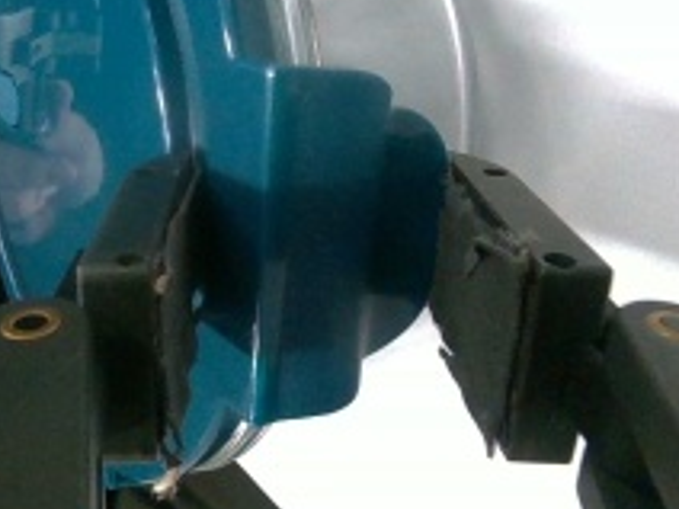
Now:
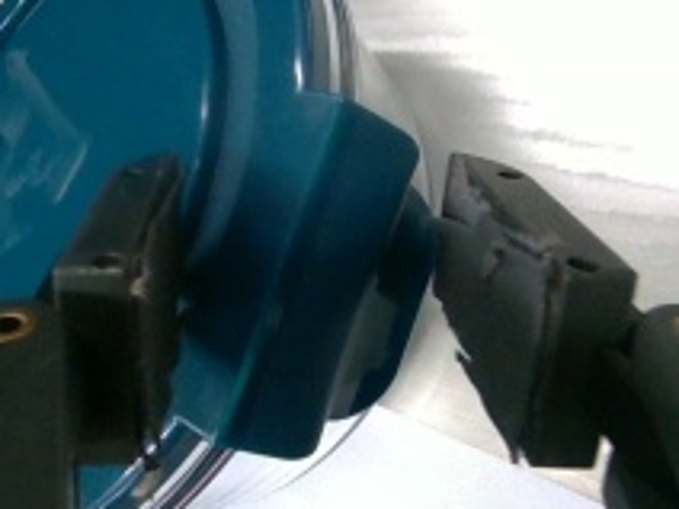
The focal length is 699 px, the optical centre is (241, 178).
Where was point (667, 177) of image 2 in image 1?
out of view
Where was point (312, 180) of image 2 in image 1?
moved
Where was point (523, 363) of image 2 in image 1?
on the gripper
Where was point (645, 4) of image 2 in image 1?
out of view
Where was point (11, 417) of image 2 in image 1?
on the gripper
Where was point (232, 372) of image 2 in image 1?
moved
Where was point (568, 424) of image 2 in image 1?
on the gripper
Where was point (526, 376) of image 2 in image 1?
on the gripper
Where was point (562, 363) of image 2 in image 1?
on the gripper
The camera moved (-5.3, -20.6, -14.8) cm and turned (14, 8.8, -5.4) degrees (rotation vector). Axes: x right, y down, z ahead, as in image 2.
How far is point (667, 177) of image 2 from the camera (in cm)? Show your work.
Match in image 1: out of view, so can't triangulate
Depth ≈ 29.6 cm
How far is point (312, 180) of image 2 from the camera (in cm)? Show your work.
Match in image 1: it moved, so can't triangulate
Depth ≈ 9.7 cm
